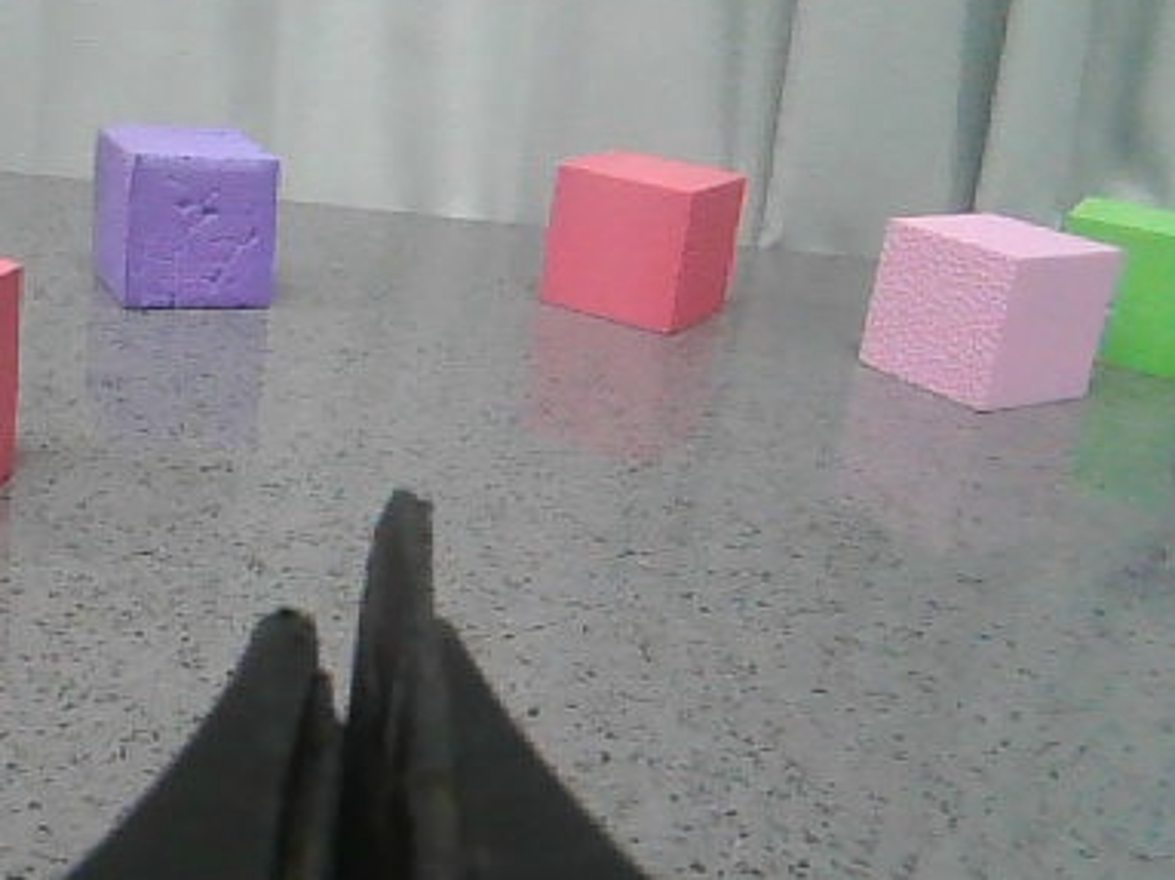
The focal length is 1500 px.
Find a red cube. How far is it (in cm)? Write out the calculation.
Position in the image: (645, 225)
Opposite edges: (551, 224), (732, 258)
Size in pixels = sqrt((732 - 551)**2 + (258 - 224)**2) = 184 px
Physical size ~ 8.0 cm
Distance = focal length * physical size / size in pixels = 1500 * 8.0 / 184 = 65.2 cm
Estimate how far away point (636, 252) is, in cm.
61.8
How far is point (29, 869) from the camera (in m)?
0.262
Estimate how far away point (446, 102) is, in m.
0.777
